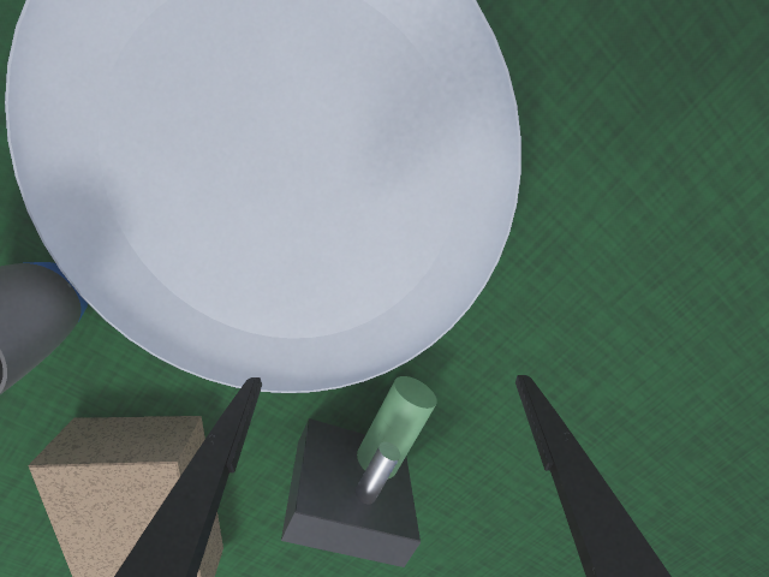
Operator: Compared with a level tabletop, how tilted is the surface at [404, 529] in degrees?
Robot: ~90 deg
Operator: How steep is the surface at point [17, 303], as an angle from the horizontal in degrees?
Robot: ~88 deg
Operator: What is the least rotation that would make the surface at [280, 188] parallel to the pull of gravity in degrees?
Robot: ~90 deg
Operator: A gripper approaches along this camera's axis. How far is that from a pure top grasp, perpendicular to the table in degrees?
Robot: ~23 deg
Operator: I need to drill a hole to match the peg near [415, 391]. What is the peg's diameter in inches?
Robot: ~1.1 inches
